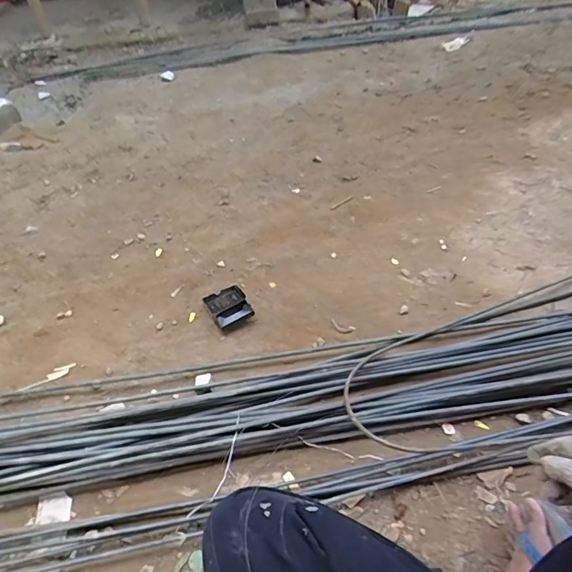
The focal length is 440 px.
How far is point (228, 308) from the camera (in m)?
1.054
